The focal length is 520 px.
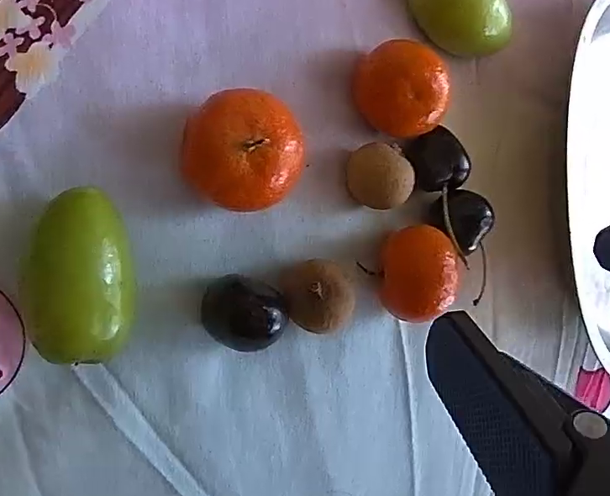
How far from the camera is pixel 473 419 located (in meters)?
0.099

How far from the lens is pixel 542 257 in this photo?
0.810ft

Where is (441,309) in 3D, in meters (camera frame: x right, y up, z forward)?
(0.052, -0.024, 0.192)

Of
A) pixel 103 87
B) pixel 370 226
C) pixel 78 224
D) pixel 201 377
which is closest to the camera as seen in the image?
pixel 78 224

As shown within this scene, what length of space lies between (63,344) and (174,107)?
8.9 centimetres

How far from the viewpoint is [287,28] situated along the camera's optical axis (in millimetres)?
184

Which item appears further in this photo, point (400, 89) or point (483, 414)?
point (400, 89)

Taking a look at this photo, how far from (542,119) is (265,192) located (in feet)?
0.552

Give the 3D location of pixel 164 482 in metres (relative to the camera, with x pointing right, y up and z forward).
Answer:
(-0.049, -0.091, 0.178)

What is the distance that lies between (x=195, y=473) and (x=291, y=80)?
15.5 centimetres

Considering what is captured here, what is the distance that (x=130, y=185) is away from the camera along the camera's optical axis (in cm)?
16.7

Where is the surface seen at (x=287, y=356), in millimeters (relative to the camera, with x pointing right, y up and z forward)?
(-6, -41, 195)

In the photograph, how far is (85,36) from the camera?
15.4cm

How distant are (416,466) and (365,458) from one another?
0.101 feet

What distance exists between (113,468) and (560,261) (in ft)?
0.761

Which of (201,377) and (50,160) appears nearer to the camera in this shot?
(50,160)

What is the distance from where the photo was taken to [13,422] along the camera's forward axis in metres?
0.154

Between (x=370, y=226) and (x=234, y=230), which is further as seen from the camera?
(x=370, y=226)

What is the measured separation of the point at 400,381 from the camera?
0.216 m

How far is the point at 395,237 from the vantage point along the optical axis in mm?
194

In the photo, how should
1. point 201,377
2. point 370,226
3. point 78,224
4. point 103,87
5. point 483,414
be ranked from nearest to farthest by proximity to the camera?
point 483,414
point 78,224
point 103,87
point 201,377
point 370,226

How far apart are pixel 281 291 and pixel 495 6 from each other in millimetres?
147

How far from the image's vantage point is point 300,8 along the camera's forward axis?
18.5 centimetres
